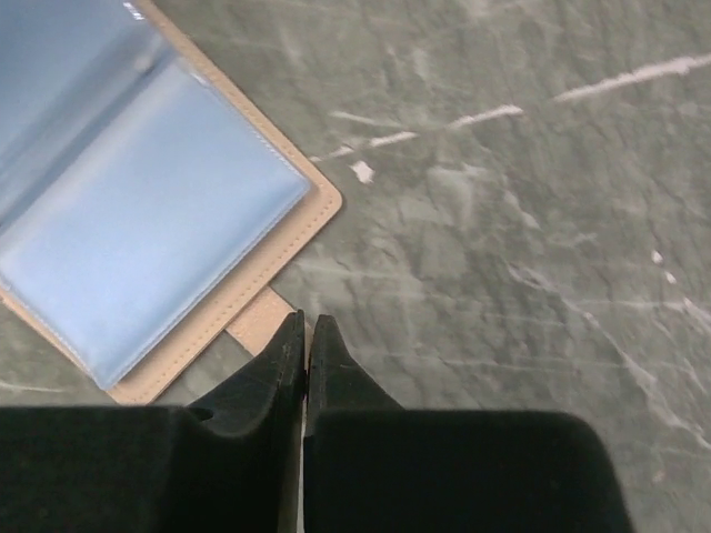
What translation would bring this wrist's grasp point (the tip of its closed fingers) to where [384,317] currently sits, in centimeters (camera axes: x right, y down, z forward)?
(2.4, 0.1, 3.1)

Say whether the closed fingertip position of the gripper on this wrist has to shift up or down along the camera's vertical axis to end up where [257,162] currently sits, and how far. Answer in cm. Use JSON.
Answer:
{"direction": "up", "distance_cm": 5.4}

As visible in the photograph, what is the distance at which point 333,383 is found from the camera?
8.8 cm

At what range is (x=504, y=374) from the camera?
0.190 meters

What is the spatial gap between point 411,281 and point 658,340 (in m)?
0.106

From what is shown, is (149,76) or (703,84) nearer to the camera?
(149,76)

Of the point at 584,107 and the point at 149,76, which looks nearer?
the point at 149,76

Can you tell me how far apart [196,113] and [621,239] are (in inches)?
6.49

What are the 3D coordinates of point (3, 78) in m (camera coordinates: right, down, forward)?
(-0.113, -0.061, 0.148)

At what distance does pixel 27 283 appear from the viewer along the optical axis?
0.157 meters

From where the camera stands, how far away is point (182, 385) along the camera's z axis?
0.170m

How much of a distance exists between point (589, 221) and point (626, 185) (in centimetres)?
2.0

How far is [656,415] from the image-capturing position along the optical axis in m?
0.204

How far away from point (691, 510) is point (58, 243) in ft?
0.901

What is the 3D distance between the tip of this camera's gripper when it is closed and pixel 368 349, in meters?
0.038

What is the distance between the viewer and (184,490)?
0.111ft

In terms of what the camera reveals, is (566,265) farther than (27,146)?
Yes

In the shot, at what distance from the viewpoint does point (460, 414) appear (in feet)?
0.109

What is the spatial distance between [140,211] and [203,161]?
0.027 metres

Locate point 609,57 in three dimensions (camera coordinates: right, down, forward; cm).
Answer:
(9.3, -7.7, 18.1)

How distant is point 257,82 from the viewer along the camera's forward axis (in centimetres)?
16.1

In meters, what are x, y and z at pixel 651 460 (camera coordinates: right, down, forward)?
(0.123, 0.081, 0.207)

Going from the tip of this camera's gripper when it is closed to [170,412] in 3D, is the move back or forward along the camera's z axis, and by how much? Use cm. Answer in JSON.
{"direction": "back", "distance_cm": 11.6}

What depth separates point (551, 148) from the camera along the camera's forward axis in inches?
7.16

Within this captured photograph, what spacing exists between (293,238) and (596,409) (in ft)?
0.459
